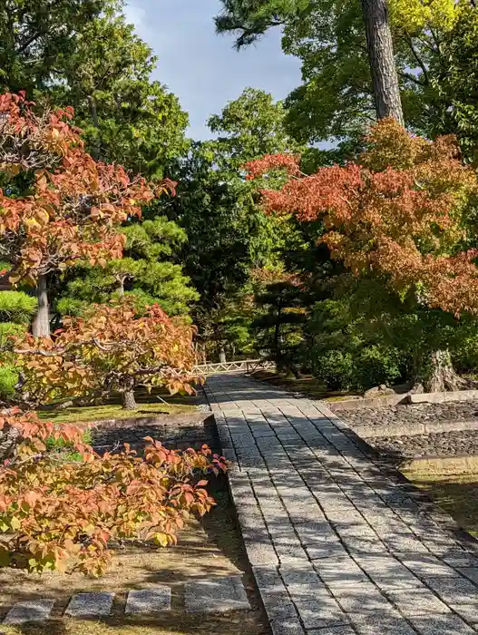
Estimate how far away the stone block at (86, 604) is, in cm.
474.6
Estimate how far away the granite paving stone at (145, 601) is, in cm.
480.1
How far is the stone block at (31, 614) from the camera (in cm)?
468.0
